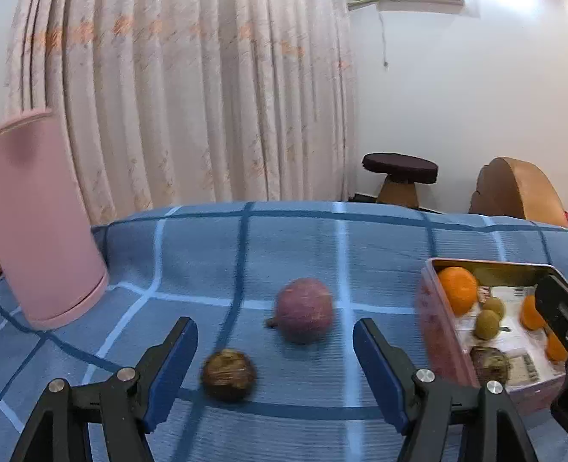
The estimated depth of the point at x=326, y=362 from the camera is 0.177 m.
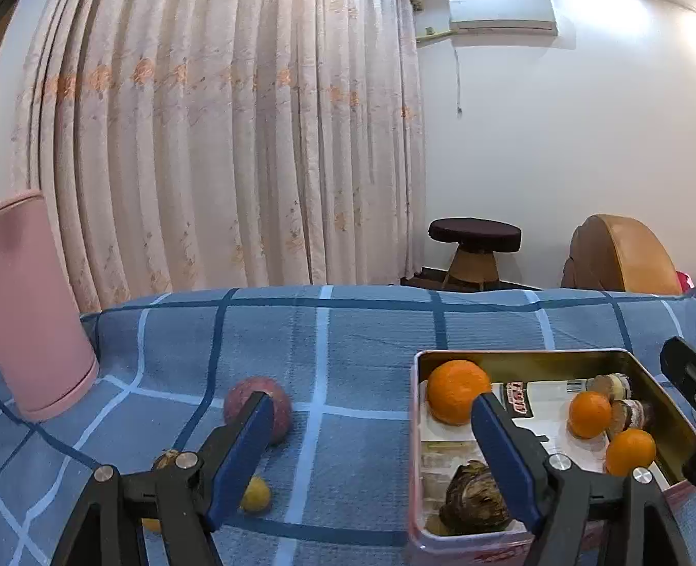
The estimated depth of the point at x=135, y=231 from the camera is 0.834 m.
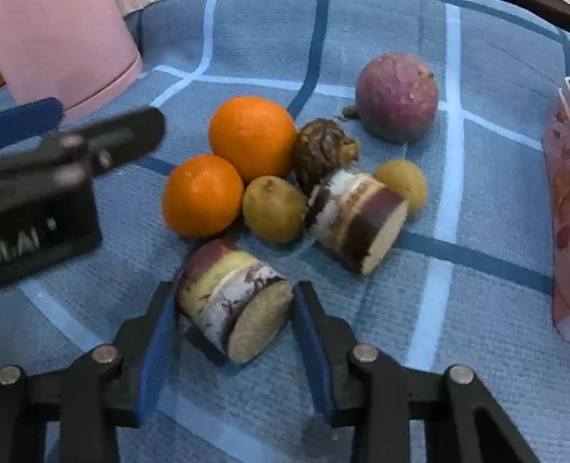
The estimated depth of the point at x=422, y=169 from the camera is 0.165 m.
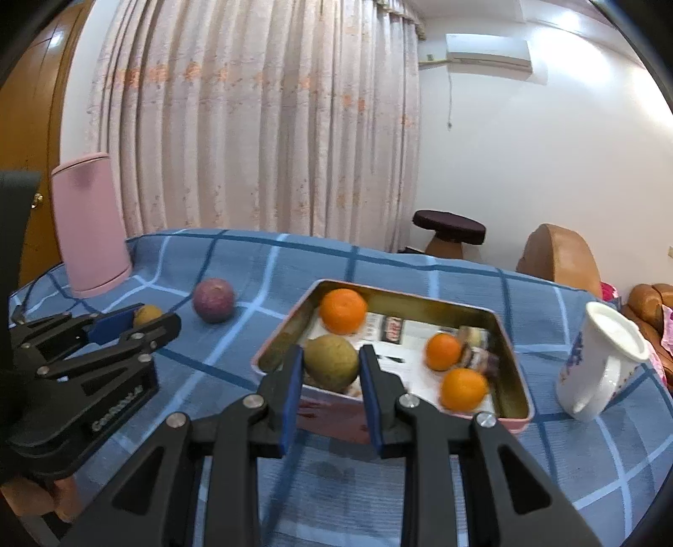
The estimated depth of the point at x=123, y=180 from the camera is 0.691 m.
